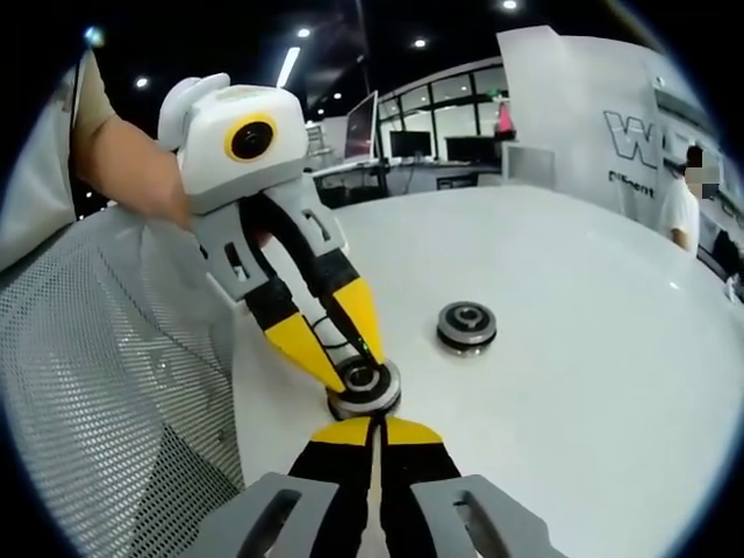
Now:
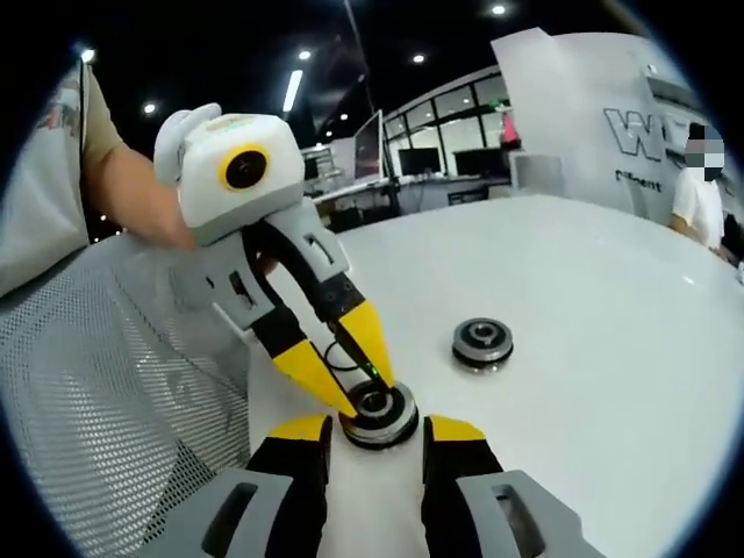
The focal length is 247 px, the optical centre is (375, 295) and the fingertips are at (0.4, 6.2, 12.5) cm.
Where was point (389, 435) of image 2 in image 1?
[373, 410]
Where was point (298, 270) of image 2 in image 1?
[293, 244]
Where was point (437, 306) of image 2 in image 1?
[423, 286]
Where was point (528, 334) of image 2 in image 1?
[511, 320]
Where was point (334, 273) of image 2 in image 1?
[330, 249]
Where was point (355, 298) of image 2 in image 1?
[350, 274]
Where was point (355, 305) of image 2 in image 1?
[349, 281]
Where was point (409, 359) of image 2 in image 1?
[396, 337]
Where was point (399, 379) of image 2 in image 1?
[387, 356]
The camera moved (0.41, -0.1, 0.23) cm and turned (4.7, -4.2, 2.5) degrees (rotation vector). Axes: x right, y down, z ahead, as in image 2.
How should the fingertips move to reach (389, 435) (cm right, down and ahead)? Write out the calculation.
Same point in image 1: (373, 410)
Lens distortion: too large to triangulate
Depth by eye ≈ 10.7 cm
Right of the camera ≈ 0.7 cm
Down from the camera ≈ 6.9 cm
From the fingertips = (right, down, depth) - fingertips = (0.7, 6.9, 10.7) - (0.4, 6.2, 12.5) = (0.3, 0.7, -1.8) cm
Would closing now pinch that exact spot? yes
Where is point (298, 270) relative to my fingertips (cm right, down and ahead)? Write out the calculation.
Same point in image 1: (293, 244)
Lens distortion: too large to triangulate
Depth by eye ≈ 13.6 cm
Right of the camera ≈ -4.4 cm
Down from the camera ≈ -1.4 cm
From the fingertips = (right, down, depth) - fingertips = (-4.4, -1.4, 13.6) - (0.4, 6.2, 12.5) = (-4.8, -7.6, 1.1) cm
Would closing now pinch that exact spot? no
